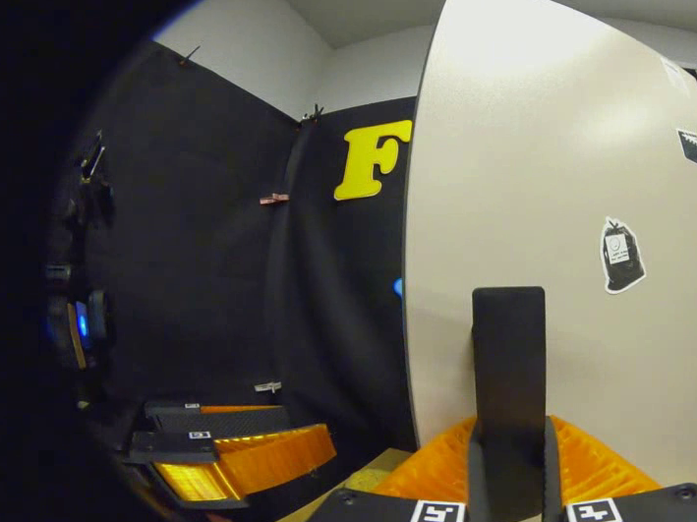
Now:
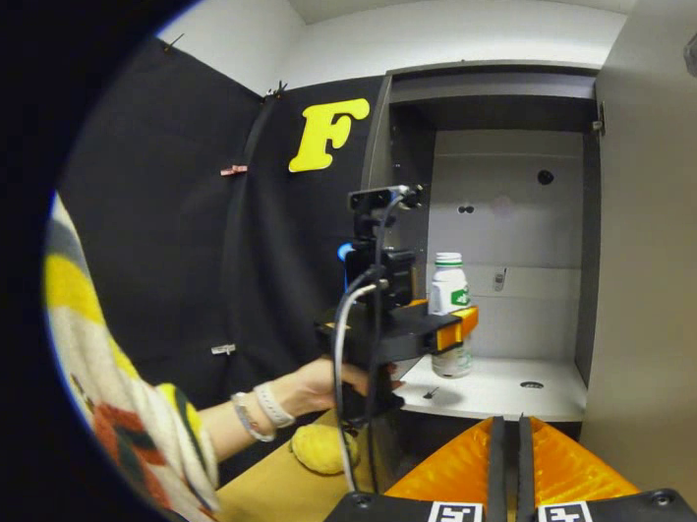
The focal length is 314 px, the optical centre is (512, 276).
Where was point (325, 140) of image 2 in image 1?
[372, 165]
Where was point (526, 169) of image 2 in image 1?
hidden
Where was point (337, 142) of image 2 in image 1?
[385, 166]
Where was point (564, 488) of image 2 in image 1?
on the gripper
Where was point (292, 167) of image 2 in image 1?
[337, 195]
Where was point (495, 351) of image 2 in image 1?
hidden
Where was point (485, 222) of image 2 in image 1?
hidden
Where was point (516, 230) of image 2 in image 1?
hidden
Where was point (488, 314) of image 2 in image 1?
hidden
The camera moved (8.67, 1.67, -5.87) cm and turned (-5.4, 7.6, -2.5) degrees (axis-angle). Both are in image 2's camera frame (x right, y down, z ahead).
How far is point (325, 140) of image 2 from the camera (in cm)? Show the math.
In image 1: (372, 165)
Lens distortion: too large to triangulate
Estimated depth ≈ 79.7 cm
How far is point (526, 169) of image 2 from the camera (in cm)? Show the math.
In image 1: hidden, so can't triangulate
Estimated depth ≈ 67.7 cm
